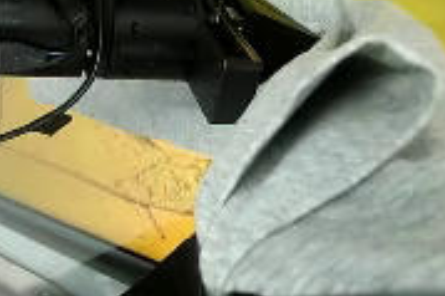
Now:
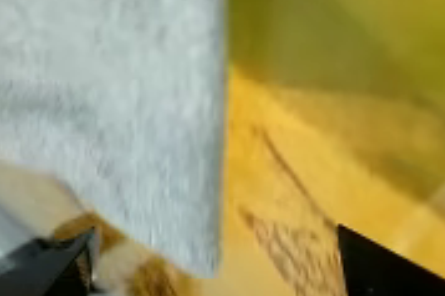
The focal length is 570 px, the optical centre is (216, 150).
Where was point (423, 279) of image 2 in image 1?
on the gripper
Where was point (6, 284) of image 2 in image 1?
on the gripper
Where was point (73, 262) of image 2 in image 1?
on the gripper
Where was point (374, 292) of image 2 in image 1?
on the gripper
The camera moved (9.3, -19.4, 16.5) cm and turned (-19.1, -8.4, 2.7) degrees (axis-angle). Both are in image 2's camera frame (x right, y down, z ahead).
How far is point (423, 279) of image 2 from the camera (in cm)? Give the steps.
Match in image 1: it moves with the camera, so can't triangulate
Estimated depth ≈ 14.9 cm
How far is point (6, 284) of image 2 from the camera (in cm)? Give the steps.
Match in image 1: it moves with the camera, so can't triangulate
Estimated depth ≈ 14.8 cm
